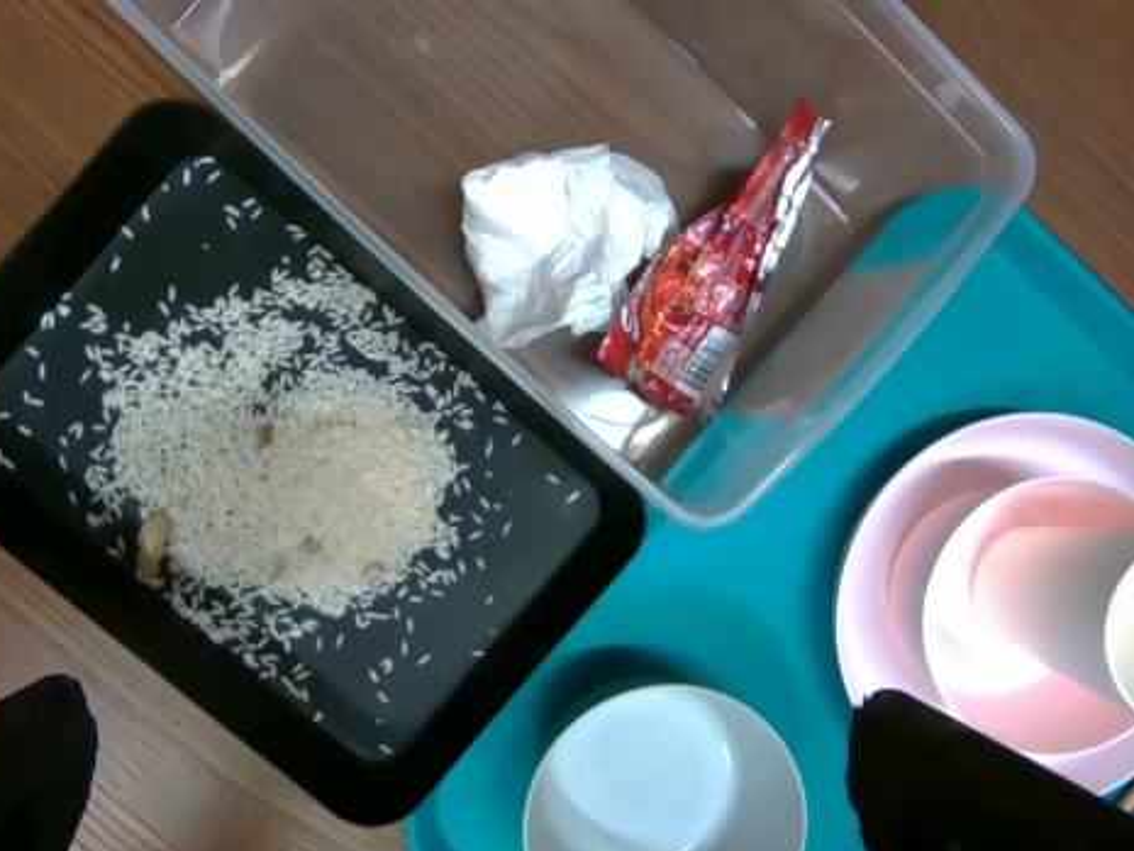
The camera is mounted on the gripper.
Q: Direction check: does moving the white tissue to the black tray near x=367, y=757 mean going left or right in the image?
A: left
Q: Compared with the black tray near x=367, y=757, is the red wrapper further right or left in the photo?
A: right
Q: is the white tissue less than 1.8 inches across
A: nope
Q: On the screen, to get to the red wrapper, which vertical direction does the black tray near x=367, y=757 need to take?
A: up
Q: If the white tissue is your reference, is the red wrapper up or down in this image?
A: down
